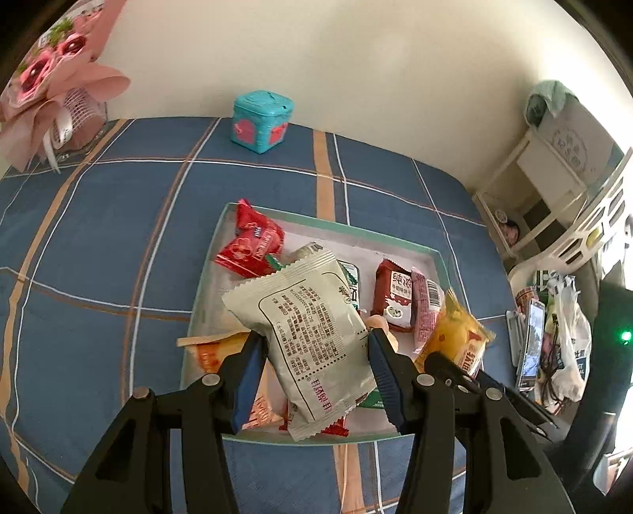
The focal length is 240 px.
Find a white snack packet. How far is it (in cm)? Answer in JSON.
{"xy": [313, 329], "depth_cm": 9.8}
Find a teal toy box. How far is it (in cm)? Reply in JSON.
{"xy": [262, 115], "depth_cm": 28.7}
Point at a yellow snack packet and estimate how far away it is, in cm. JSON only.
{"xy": [458, 336], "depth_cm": 15.4}
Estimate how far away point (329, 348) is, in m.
0.098
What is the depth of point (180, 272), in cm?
22.5
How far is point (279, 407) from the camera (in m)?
0.191
